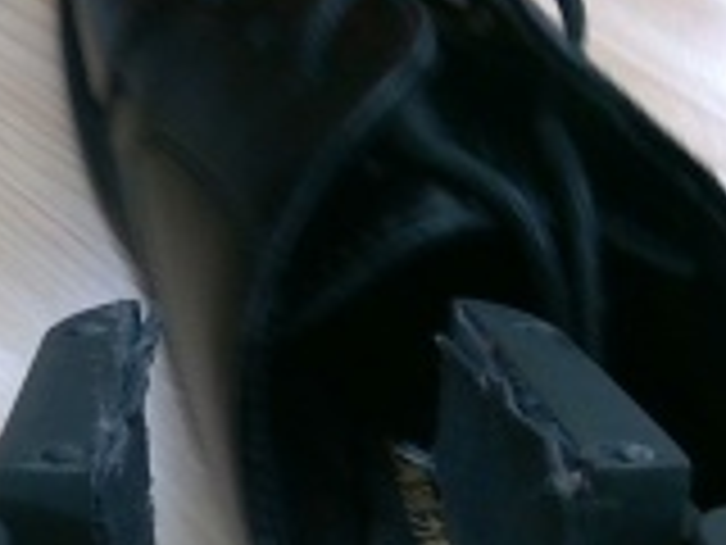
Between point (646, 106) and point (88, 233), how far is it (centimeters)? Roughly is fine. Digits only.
14
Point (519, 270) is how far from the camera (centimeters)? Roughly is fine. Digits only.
14
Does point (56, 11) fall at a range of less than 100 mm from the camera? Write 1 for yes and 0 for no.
0
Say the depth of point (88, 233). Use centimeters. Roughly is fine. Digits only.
22
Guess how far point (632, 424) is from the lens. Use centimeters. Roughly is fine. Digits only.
8
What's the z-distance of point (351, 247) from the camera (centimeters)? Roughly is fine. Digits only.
14
